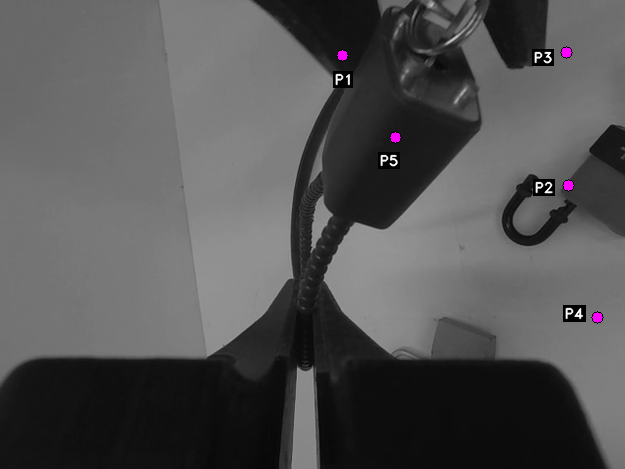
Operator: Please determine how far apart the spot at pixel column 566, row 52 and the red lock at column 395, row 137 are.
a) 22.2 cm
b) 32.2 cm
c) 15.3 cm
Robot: a
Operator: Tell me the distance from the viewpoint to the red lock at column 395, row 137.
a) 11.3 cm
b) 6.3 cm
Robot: b
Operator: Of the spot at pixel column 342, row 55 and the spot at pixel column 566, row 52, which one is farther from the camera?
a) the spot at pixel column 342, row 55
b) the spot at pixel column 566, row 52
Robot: b
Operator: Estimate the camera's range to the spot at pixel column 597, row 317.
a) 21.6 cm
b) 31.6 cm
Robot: a
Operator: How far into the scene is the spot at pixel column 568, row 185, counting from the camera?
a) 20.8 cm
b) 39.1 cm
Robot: a
